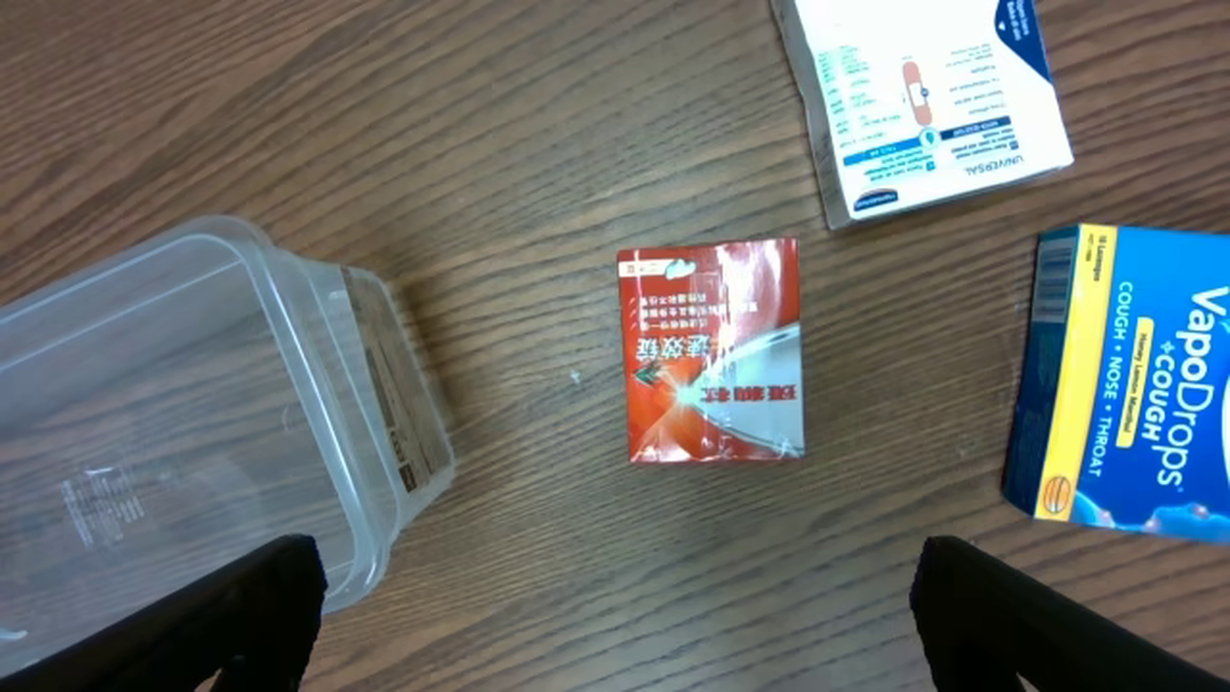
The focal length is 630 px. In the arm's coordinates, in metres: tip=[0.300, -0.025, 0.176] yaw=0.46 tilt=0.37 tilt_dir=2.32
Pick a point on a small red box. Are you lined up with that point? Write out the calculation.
Small red box: at (706, 296)
Going straight down, the gripper lands at: (653, 403)
Error right in the image ≈ 0.020 m
Error up in the image ≈ 0.043 m
Image right, in the arm's axes = (cos(yaw), sin(yaw)) = (cos(0.46), sin(0.46)) = (0.896, 0.444)
Image up, in the arm's axes = (-sin(yaw), cos(yaw)) = (-0.444, 0.896)
Move = error right × image right + error up × image up = 0.020 × (0.896, 0.444) + 0.043 × (-0.444, 0.896) = (-0.001, 0.047) m
New position = tip + move = (0.300, -0.025) + (-0.001, 0.047) = (0.299, 0.022) m
Distance to move = √((-0.001)² + 0.047²) = 0.047 m
Lined up (within 0.02 m)? 0.047 ≥ 0.02, so no
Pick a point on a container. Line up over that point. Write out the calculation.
Container: at (223, 423)
Going straight down, the gripper lands at: (653, 403)
Error right in the image ≈ -0.215 m
Error up in the image ≈ -0.023 m
Image right, in the arm's axes = (cos(yaw), sin(yaw)) = (cos(0.46), sin(0.46)) = (0.896, 0.444)
Image up, in the arm's axes = (-sin(yaw), cos(yaw)) = (-0.444, 0.896)
Move = error right × image right + error up × image up = -0.215 × (0.896, 0.444) + (-0.023) × (-0.444, 0.896) = (-0.182, -0.116) m
New position = tip + move = (0.300, -0.025) + (-0.182, -0.116) = (0.118, -0.141) m
Distance to move = √((-0.182)² + (-0.116)²) = 0.216 m
Lined up before the move (within 0.02 m)? 0.216 ≥ 0.02, so no
